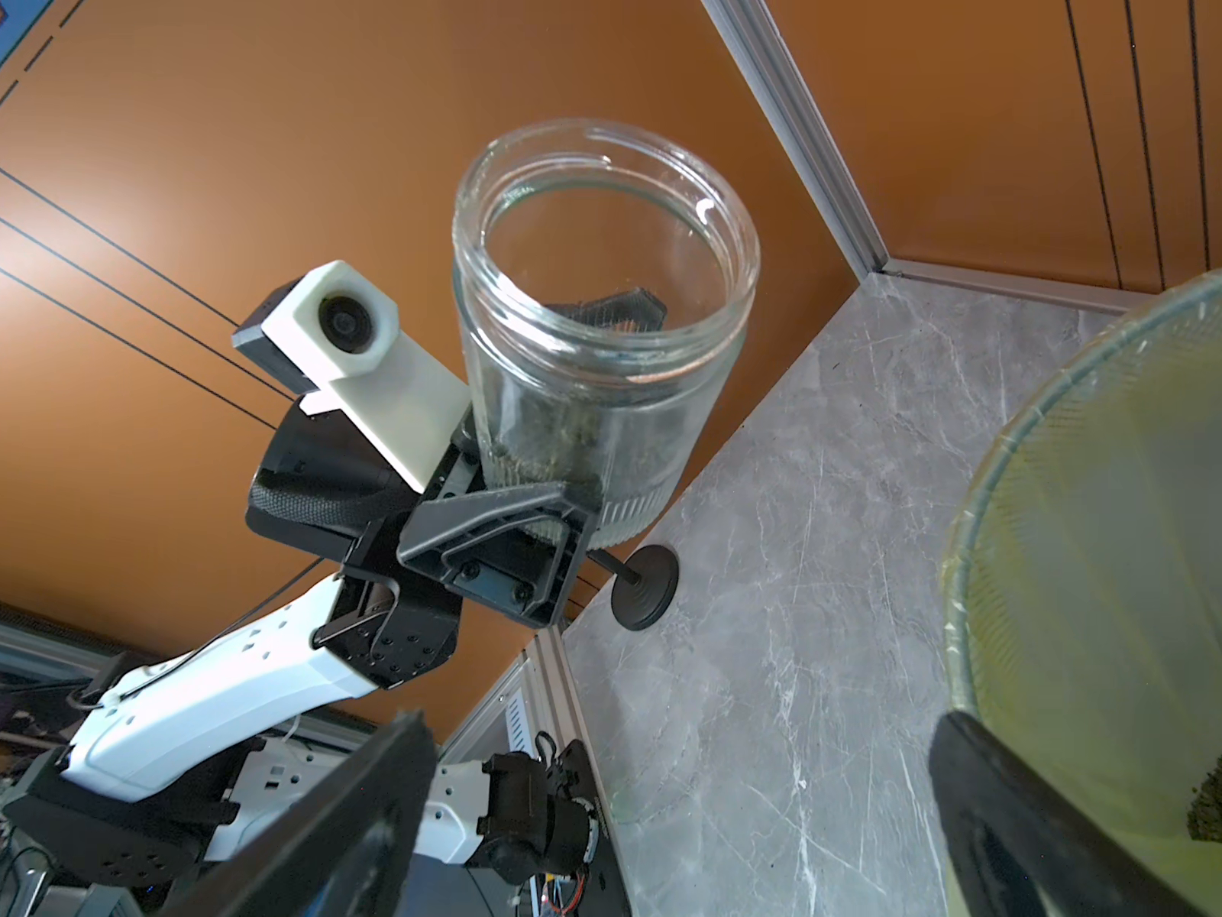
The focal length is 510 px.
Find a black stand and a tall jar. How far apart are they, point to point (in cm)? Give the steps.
Black stand: pixel (642, 594), depth ≈ 70.2 cm
Tall jar: pixel (606, 237), depth ≈ 14.0 cm
Difference across the image ≈ 24.2 cm
Depth difference = 70.2 - 14.0 = 56.2 cm
Straight-line distance = sqrt(difference across the image^2 + depth difference^2) = sqrt(24.2^2 + 56.2^2) = 61.2 cm
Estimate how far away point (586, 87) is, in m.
0.583
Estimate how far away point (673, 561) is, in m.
0.704
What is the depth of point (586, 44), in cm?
56.9
